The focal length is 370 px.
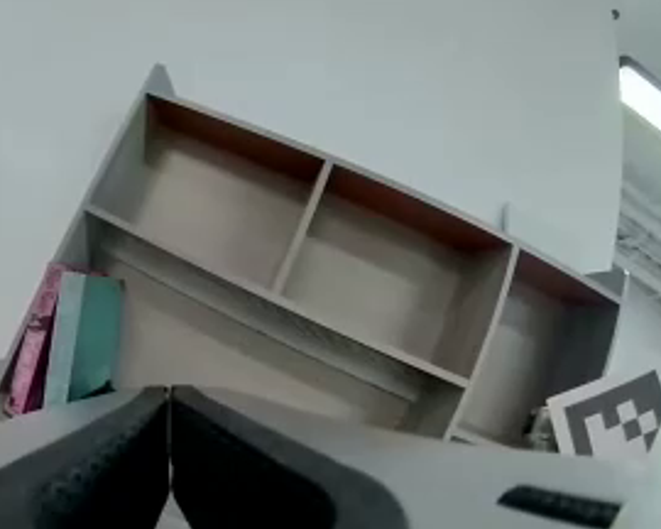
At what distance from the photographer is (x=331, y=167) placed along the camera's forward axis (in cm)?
53.7

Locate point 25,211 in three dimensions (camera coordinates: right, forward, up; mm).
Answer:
(-580, 546, 93)

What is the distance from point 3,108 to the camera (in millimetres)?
543

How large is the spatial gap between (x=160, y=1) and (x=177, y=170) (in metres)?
0.431

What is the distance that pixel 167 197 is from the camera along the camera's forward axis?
0.612 m

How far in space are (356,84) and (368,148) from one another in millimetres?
136

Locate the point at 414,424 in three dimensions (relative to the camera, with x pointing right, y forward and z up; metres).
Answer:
(0.146, 0.627, -0.256)

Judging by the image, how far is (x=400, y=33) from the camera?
748mm

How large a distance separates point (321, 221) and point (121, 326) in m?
0.401

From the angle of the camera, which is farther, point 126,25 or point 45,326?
point 126,25

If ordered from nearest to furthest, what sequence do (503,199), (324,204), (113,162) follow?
(113,162)
(324,204)
(503,199)

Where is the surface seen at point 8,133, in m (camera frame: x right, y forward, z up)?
(-0.660, 0.545, 0.277)

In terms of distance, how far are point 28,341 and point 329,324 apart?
0.422 metres

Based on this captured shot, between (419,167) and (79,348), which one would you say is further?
(419,167)

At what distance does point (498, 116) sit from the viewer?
0.772m

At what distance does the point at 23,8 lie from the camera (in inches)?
22.24

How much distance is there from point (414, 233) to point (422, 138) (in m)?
0.188

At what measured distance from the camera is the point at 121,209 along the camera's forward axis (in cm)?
57.3

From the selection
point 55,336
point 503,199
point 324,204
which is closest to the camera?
point 55,336

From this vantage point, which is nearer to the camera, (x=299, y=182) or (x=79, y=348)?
(x=79, y=348)

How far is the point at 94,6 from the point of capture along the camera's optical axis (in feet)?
1.999

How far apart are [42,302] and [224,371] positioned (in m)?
0.319

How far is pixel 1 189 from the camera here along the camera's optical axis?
0.535 m
